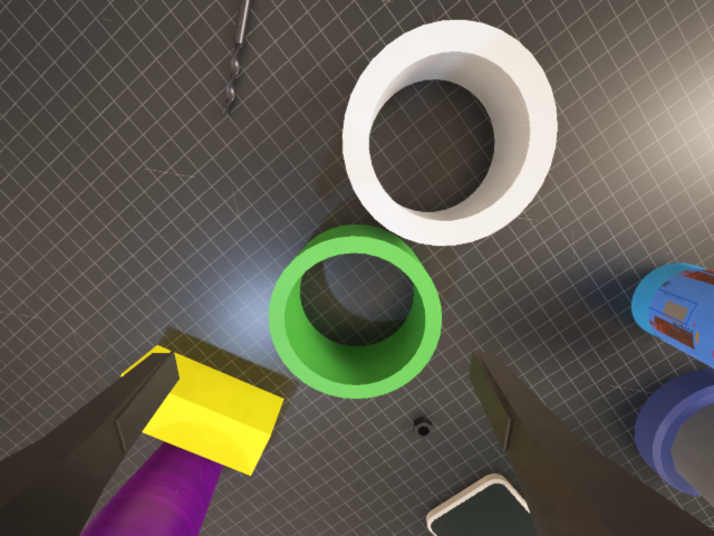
Q1. From the camera, how far is the block @ 214,415? Measure in m. Round it.
A1. approximately 0.22 metres

Q2. What's the camera's distance to the nut @ 423,432? Measure in m. Round it.
A2. approximately 0.26 metres

Q3. please estimate depth for the cup @ 161,497
Measure in m. Round it.
A3. approximately 0.21 metres

Q4. please estimate depth for the spot at 711,522
Measure in m. Round it.
A4. approximately 0.28 metres

Q5. How far apart, point to point, are the cup @ 161,497 and the block @ 214,415? Measure in m. Round it.
A5. approximately 0.05 metres

